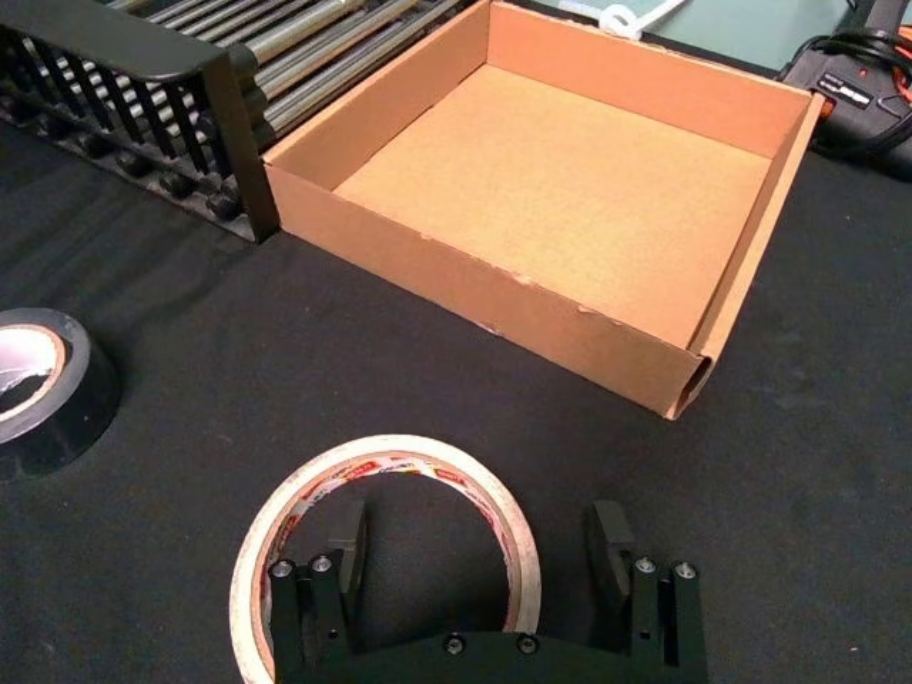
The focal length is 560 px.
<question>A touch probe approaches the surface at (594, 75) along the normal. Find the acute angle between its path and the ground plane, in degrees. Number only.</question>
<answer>3</answer>
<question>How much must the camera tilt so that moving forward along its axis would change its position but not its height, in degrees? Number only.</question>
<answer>52</answer>
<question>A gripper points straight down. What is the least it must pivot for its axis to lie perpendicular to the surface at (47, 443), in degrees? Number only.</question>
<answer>89</answer>
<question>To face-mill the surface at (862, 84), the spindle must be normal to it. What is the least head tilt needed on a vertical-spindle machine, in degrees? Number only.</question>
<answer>36</answer>
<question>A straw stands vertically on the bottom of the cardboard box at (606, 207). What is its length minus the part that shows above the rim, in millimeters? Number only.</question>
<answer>38</answer>
